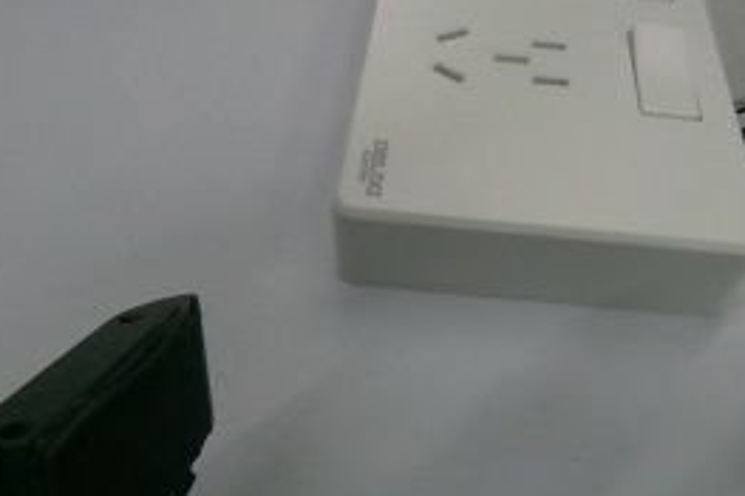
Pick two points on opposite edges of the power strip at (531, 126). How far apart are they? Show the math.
Physical size ≈ 8.5 cm
Edges: (352, 126), (737, 126)
Apparent size = 737 - 352 = 385 px
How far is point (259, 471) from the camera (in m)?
0.116
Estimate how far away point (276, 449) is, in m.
0.118
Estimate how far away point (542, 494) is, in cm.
11.6
